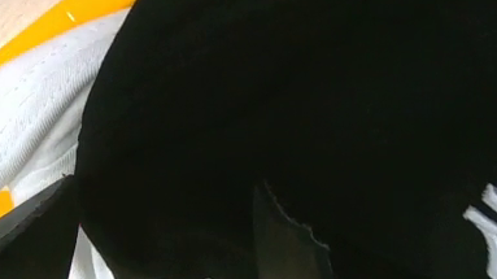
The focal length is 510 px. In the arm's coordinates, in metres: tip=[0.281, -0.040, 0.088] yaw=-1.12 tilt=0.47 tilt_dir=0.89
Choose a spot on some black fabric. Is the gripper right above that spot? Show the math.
Black fabric: at (365, 36)
Spot straight below the gripper: (168, 184)
Gap right in the image ≈ 0.049 m
Gap up in the image ≈ 0.048 m
Image right, in the arm's axes = (cos(yaw), sin(yaw)) = (cos(-1.12), sin(-1.12)) = (0.436, -0.900)
Image up, in the arm's axes = (-sin(yaw), cos(yaw)) = (0.900, 0.436)
Move = gap right * image right + gap up * image up = 0.049 * (0.436, -0.900) + 0.048 * (0.900, 0.436) = (0.065, -0.023) m
Target = tip + move = (0.281, -0.040) + (0.065, -0.023) = (0.346, -0.063) m
Length of the move = sqrt(0.065^2 + (-0.023)^2) = 0.069 m
Lined up (within 0.02 m)? 0.069 >= 0.02, so no
